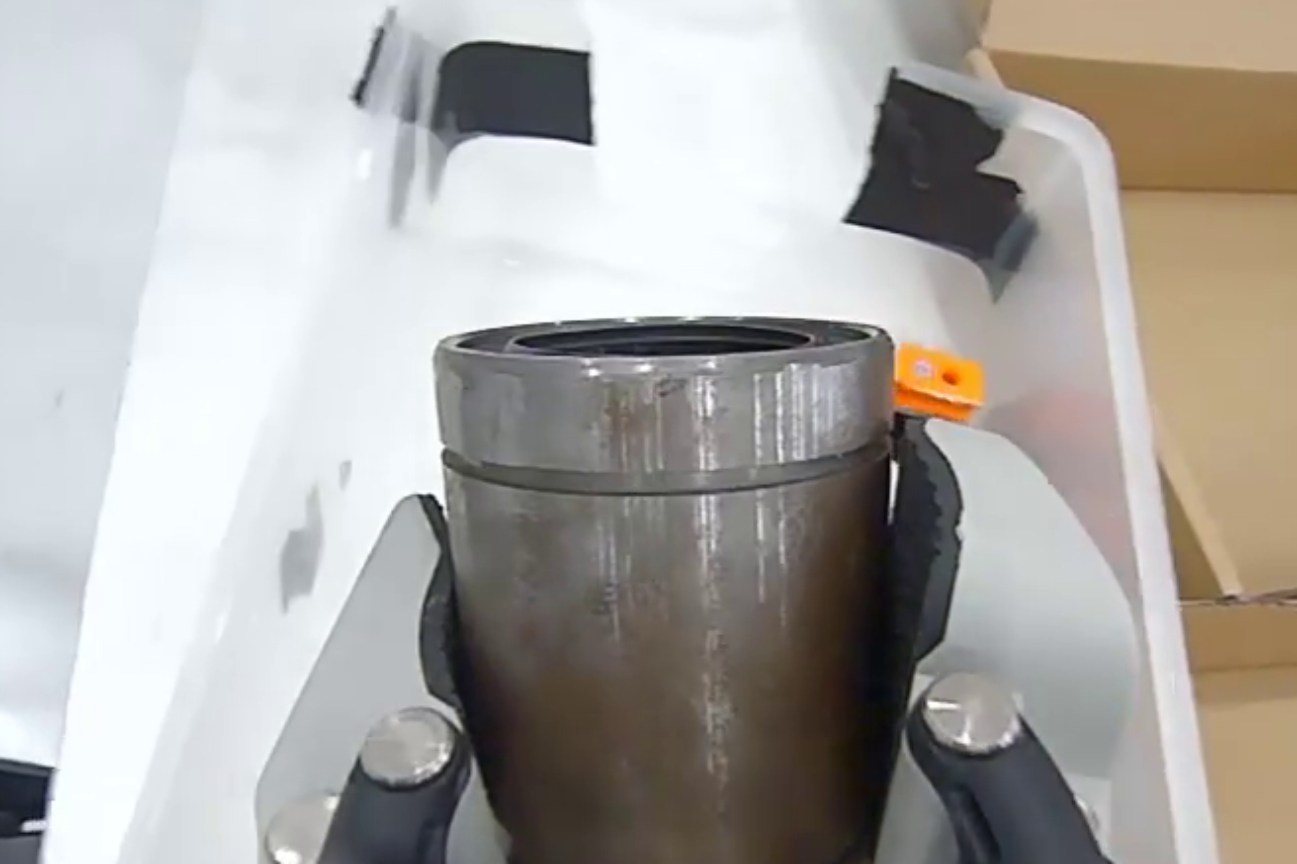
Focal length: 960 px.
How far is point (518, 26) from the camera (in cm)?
25.3
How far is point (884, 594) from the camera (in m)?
0.109
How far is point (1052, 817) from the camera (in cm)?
8.0
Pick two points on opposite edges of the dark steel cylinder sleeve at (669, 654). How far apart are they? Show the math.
True size ~ 4.8 cm
Endpoints: (455, 654), (886, 654)
Size in the image = 886 - 455 = 431 px
